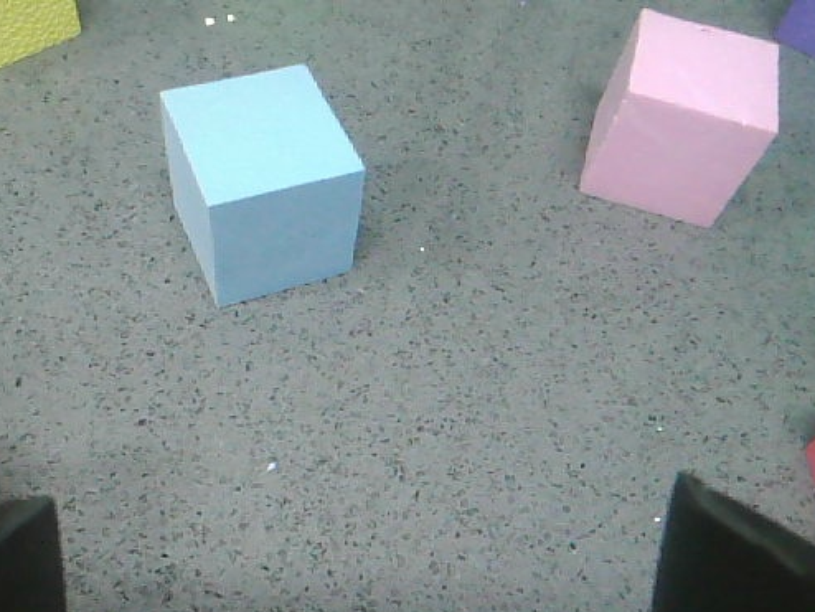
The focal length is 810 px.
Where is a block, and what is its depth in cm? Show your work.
Position in the image: (268, 172)
Edges: (247, 76), (289, 286)
Apparent span = √((289 - 247)² + (286 - 76)²) = 214 px
Physical span ≈ 8.2 cm
Distance = focal length · physical span / apparent span = 810 · 8.2 / 214 = 31.0 cm
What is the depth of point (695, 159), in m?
0.348
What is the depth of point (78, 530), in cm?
27.4
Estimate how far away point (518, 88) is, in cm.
41.9
